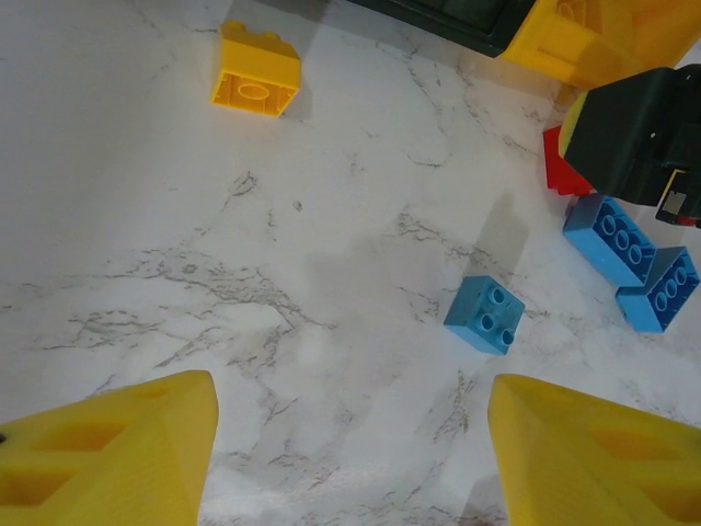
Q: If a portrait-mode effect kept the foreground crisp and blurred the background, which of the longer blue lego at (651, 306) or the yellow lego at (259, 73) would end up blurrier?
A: The longer blue lego
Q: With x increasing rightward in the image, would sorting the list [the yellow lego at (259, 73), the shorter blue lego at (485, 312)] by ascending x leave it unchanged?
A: Yes
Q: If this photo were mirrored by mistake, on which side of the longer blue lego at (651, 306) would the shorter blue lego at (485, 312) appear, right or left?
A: Right
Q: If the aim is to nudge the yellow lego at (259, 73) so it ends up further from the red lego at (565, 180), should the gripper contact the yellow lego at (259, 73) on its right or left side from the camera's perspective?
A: Right
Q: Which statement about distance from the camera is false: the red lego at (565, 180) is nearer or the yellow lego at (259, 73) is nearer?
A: The red lego is nearer
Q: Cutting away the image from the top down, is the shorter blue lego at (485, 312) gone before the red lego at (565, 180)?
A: No
